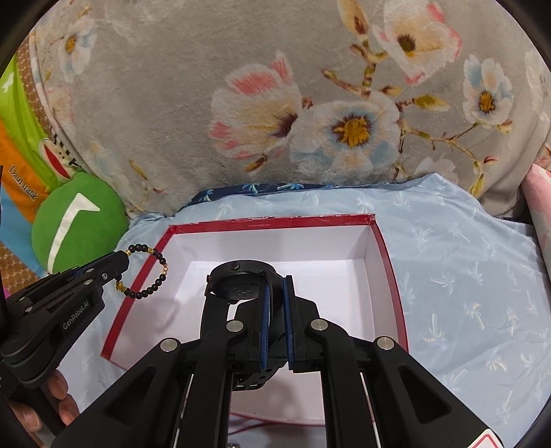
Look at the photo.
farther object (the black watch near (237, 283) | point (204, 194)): point (204, 194)
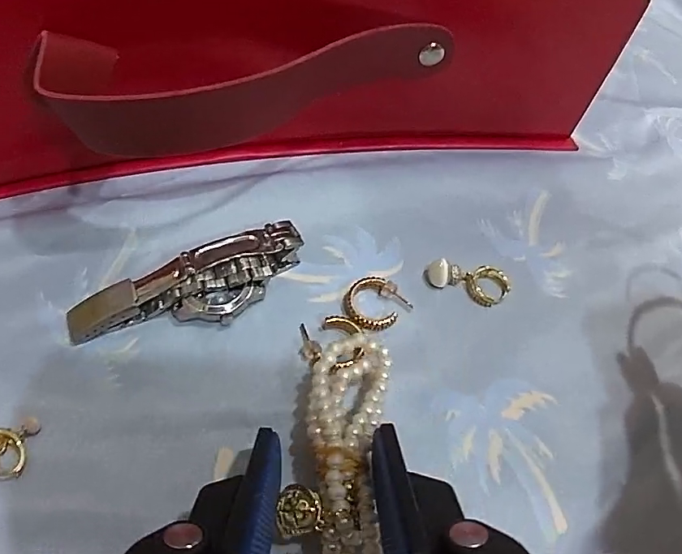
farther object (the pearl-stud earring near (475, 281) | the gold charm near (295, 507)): pearl-stud earring
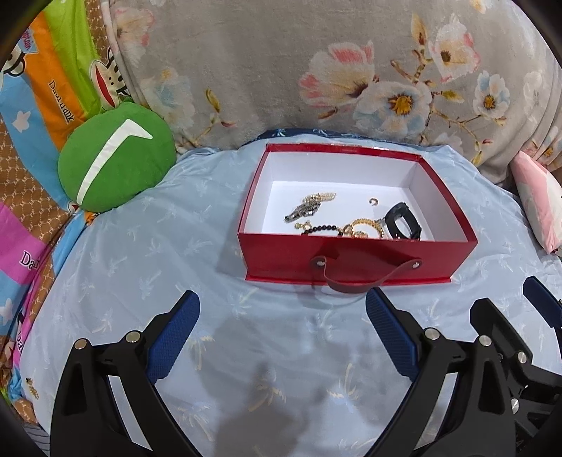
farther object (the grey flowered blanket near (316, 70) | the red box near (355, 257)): grey flowered blanket
